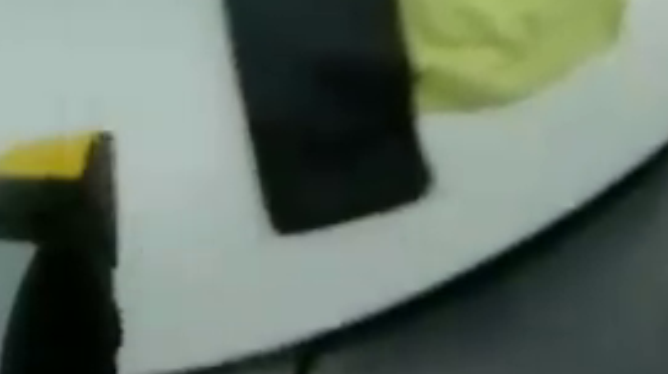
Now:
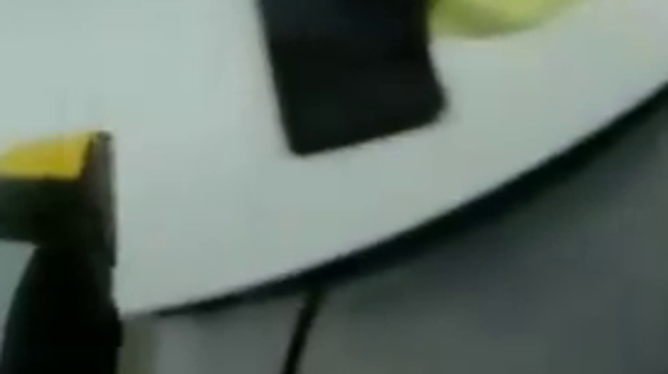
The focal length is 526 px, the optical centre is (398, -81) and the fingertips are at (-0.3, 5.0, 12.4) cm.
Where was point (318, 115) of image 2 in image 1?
[300, 196]
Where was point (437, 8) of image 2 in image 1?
[422, 83]
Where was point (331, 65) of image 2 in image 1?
[312, 143]
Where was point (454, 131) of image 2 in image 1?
[441, 207]
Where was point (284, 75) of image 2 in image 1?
[264, 156]
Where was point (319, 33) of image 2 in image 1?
[298, 115]
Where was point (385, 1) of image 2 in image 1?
[368, 79]
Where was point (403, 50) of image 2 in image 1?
[387, 126]
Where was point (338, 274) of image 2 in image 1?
[328, 344]
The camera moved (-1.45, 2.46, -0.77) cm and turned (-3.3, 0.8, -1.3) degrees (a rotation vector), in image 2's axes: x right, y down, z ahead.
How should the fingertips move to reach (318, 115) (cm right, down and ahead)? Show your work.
Same point in image 1: (300, 196)
Lens distortion: too large to triangulate
Depth by eye ~ 24.6 cm
Right of the camera ~ -4.0 cm
Down from the camera ~ 9.8 cm
Offset = (right, down, depth) - fingertips = (-4.0, 9.8, 24.6) - (-0.3, 5.0, 12.4) = (-3.7, 4.8, 12.2) cm
Between the fingers? no
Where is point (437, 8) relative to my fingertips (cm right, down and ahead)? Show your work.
Same point in image 1: (422, 83)
Lens distortion: too large to triangulate
Depth by eye ~ 30.3 cm
Right of the camera = (x - centre x) * depth / focal length = (437 - 398) * 30.3 / 526 = 2.2 cm
Down from the camera = (y - centre y) * depth / focal length = (8 - (-81)) * 30.3 / 526 = 5.1 cm
Offset = (right, down, depth) - fingertips = (2.2, 5.1, 30.3) - (-0.3, 5.0, 12.4) = (2.5, 0.1, 17.9) cm
Between the fingers? no
